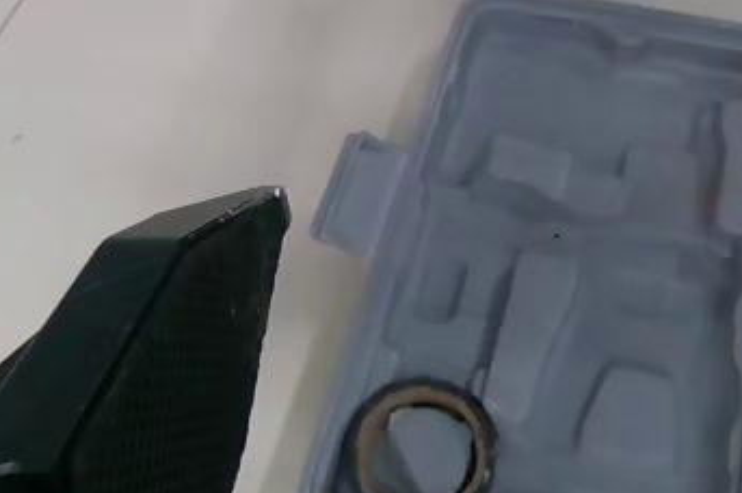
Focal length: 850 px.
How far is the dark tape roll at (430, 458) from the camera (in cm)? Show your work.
True span ≈ 4.3 cm
Endpoints: (342, 458), (494, 458)
Span in pixels = 494 − 342 = 152 px
Distance = focal length × true span / span in pixels = 850 × 4.3 / 152 = 24.0 cm
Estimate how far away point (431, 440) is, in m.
0.242
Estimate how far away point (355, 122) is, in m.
0.314
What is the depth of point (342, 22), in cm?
34.1
